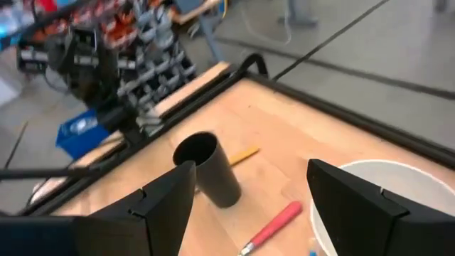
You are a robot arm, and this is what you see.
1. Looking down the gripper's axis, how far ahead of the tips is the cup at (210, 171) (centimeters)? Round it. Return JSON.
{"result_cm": 20}
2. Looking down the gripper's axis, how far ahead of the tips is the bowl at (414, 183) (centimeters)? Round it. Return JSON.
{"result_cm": 14}
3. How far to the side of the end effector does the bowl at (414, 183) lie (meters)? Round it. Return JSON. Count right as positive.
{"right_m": 0.21}
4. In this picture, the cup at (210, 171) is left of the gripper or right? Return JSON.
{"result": "left"}
